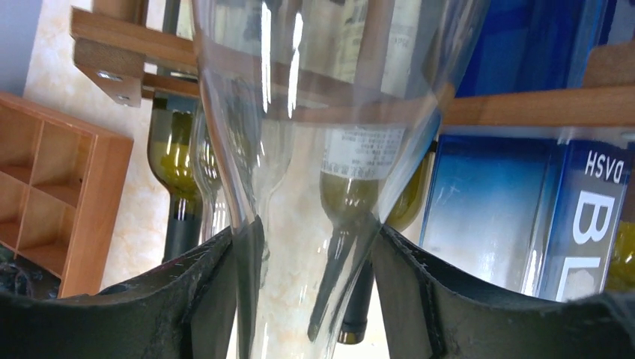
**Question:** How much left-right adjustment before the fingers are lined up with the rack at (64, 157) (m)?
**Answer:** Left 0.319 meters

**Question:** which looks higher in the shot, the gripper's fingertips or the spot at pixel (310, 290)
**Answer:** The gripper's fingertips

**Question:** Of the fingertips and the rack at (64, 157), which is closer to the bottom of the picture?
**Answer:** The fingertips

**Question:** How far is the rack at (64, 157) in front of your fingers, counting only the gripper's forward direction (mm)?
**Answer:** Approx. 208 millimeters

